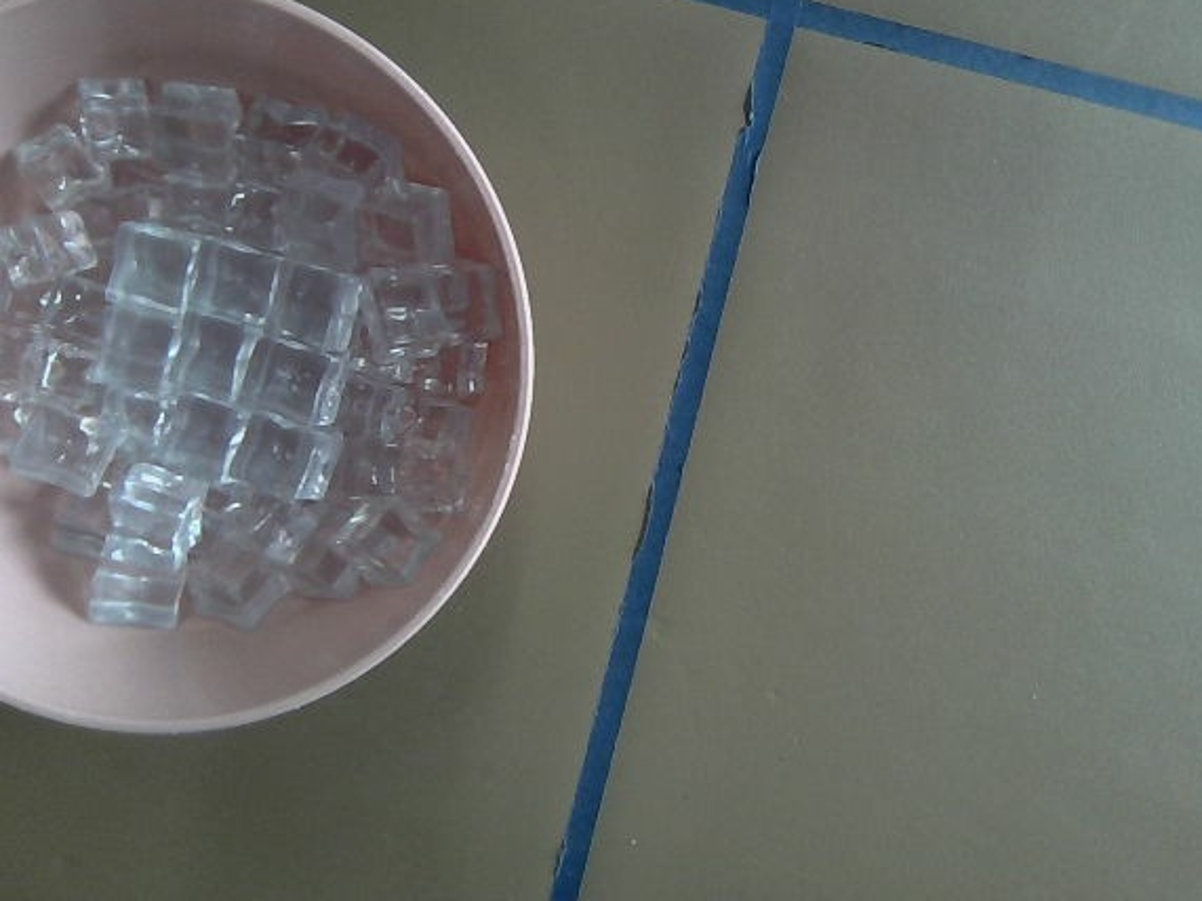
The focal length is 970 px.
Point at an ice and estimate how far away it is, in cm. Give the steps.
Position in the image: (53, 158)
Edge pixels: (34, 137), (82, 196)
Size in the image = √((82 - 34)² + (196 - 137)²) = 76 px
Physical size ≈ 2.2 cm
Depth = focal length × physical size / size in the image = 970 × 2.2 / 76 = 28.1 cm
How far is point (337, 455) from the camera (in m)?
0.303
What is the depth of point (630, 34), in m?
0.347
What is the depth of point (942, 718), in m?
0.359
